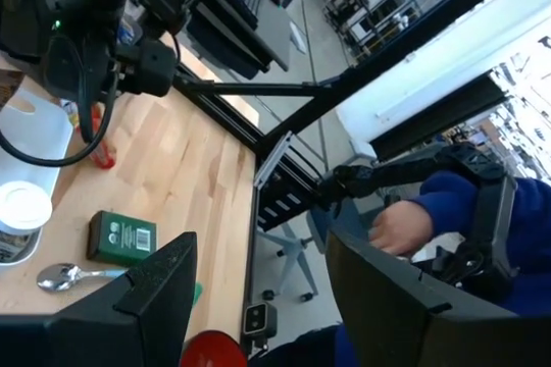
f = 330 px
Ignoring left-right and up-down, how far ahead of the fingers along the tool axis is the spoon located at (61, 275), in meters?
0.209 meters

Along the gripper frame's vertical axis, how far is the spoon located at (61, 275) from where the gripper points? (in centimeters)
Down 16.1 centimeters

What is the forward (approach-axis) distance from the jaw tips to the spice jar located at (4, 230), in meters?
0.132 meters

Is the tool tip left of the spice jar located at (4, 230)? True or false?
False

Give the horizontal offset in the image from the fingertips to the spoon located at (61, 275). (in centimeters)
Left 20.0 centimeters

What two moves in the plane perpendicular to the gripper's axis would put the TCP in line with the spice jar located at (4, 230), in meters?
Left 0.190 meters and down 0.065 meters

